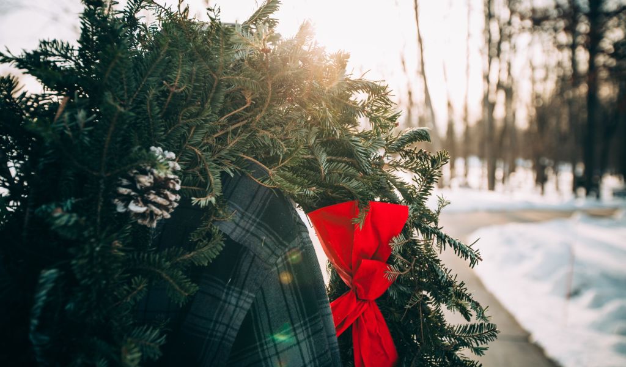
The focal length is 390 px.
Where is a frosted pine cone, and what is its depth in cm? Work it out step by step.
Pixel: (150, 190)
Edges: (131, 215), (175, 156)
Apparent size = sqrt((175 - 131)^2 + (215 - 156)^2) = 74 px
Real size: about 6.8 cm
Distance = focal length * real size / apparent size = 390 * 6.8 / 74 = 35.8 cm
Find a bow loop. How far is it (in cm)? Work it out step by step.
Pixel: (370, 280)
Edges: (363, 298), (377, 260)
Apparent size = sqrt((377 - 363)^2 + (298 - 260)^2) = 40 px
Real size: about 5.5 cm
Distance = focal length * real size / apparent size = 390 * 5.5 / 40 = 53.6 cm
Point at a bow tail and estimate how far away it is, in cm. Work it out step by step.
Pixel: (346, 311)
Edges: (337, 335), (356, 294)
Apparent size = sqrt((356 - 337)^2 + (335 - 294)^2) = 45 px
Real size: about 6.2 cm
Distance = focal length * real size / apparent size = 390 * 6.2 / 45 = 53.7 cm
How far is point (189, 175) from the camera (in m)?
0.423
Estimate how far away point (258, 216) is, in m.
0.473
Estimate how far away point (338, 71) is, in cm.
46.2
